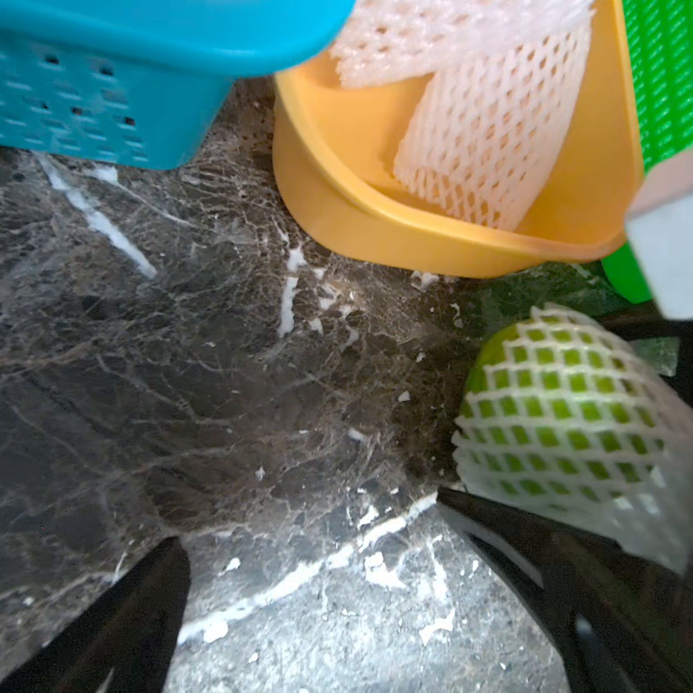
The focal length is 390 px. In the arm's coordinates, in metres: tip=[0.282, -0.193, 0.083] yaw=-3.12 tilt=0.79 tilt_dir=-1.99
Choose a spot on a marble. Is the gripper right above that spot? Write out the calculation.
Marble: pixel (66, 410)
Spot straight below the gripper: (295, 508)
Error right in the picture ≈ -0.082 m
Error up in the picture ≈ 0.035 m
Picture right, in the arm's axes = (cos(yaw), sin(yaw)) = (cos(-3.12), sin(-3.12)) = (-1.000, -0.022)
Picture up, in the arm's axes = (-sin(yaw), cos(yaw)) = (0.022, -1.000)
Move = error right × picture right + error up × picture up = -0.082 × (-1.000, -0.022) + 0.035 × (0.022, -1.000) = (0.083, -0.033) m
New position = tip + move = (0.282, -0.193) + (0.083, -0.033) = (0.365, -0.226) m
Length of the move = √(0.083² + (-0.033)²) = 0.089 m
Lined up (within 0.02 m)? 0.089 ≥ 0.02, so no
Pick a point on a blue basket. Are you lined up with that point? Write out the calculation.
Blue basket: pixel (104, 80)
Spot straight below the gripper: (295, 508)
Error right in the picture ≈ -0.068 m
Error up in the picture ≈ 0.105 m
Picture right, in the arm's axes = (cos(yaw), sin(yaw)) = (cos(-3.12), sin(-3.12)) = (-1.000, -0.022)
Picture up, in the arm's axes = (-sin(yaw), cos(yaw)) = (0.022, -1.000)
Move = error right × picture right + error up × picture up = -0.068 × (-1.000, -0.022) + 0.105 × (0.022, -1.000) = (0.070, -0.104) m
New position = tip + move = (0.282, -0.193) + (0.070, -0.104) = (0.352, -0.297) m
Length of the move = √(0.070² + (-0.104)²) = 0.125 m
Lined up (within 0.02 m)? 0.125 ≥ 0.02, so no
